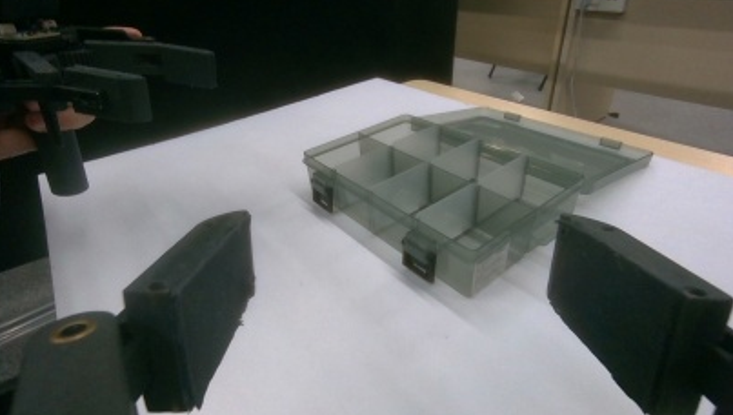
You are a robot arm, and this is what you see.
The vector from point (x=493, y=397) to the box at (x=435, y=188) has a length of 17.3 centimetres.
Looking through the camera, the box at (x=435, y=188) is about 33.2 centimetres away.
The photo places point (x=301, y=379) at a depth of 21.4 centimetres.
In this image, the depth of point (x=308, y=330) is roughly 24.2 centimetres.
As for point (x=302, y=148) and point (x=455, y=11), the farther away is point (x=455, y=11).
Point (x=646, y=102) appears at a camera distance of 226.3 centimetres.
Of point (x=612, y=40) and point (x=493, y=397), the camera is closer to point (x=493, y=397).
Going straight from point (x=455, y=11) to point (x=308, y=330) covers 144.9 centimetres.
